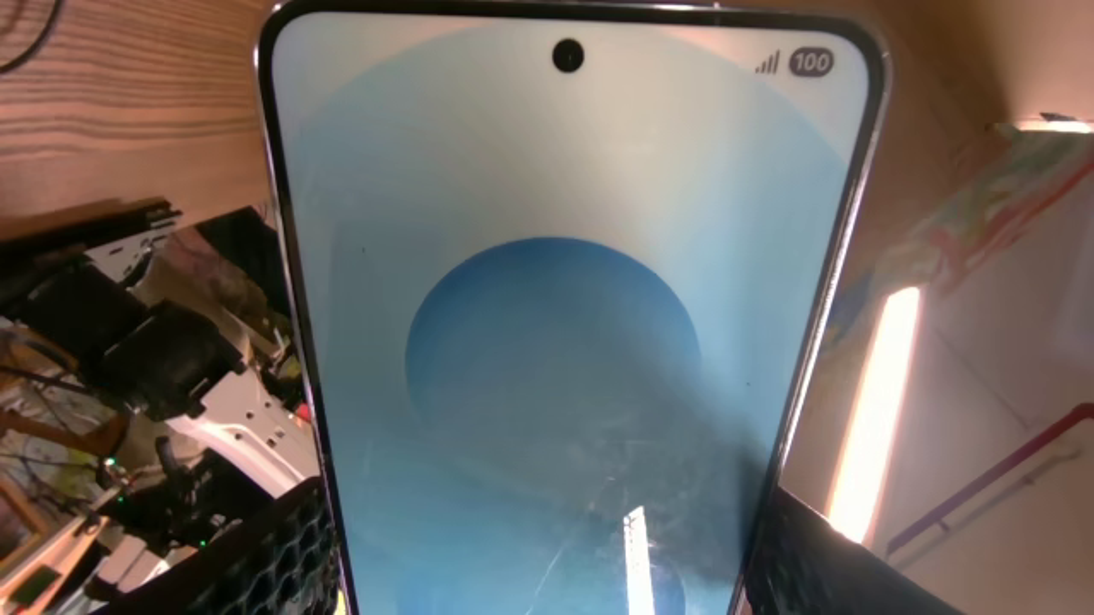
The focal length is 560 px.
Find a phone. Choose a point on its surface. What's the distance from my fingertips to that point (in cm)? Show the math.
Where the fingertips would meet: pixel (542, 505), depth ≈ 9.5 cm
Phone: pixel (568, 171), depth ≈ 6.8 cm
Forward = object depth - fingertip depth = 6.8 - 9.5 = -2.7 cm
Right of the fingertips ≈ 0.3 cm
Down from the fingertips ≈ -5.1 cm
Total distance = √(forward² + right² + down²) = √((-2.7)² + 0.3² + (-5.1)²) = 5.8 cm
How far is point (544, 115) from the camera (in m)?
0.07
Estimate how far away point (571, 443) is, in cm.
8.5
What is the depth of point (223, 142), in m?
0.56
